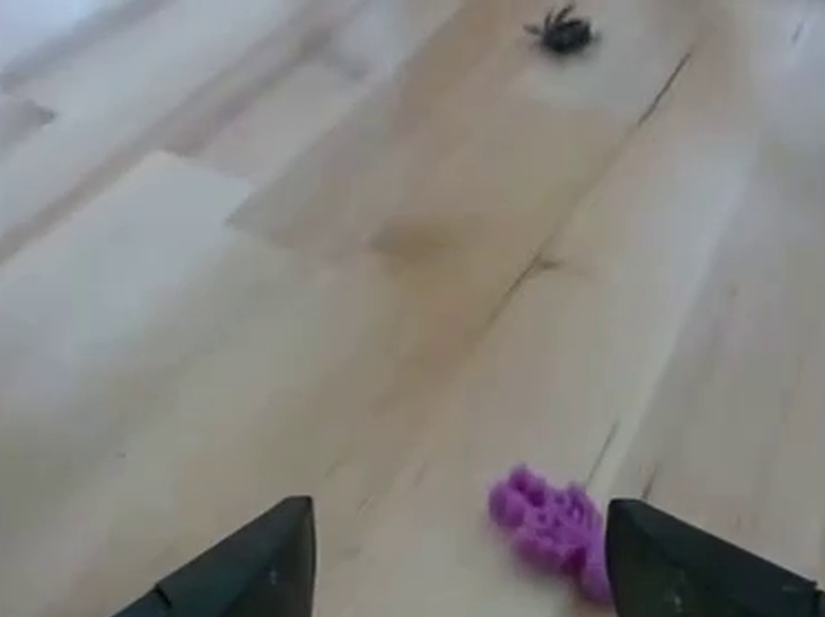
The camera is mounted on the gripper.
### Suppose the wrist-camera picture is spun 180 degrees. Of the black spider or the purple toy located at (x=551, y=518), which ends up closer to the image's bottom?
the black spider

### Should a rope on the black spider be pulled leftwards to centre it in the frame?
yes

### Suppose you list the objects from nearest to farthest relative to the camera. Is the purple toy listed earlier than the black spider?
yes

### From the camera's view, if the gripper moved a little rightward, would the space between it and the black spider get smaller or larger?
smaller

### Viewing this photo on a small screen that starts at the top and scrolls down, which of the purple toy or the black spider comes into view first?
the black spider

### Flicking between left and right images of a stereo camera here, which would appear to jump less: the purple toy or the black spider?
the black spider

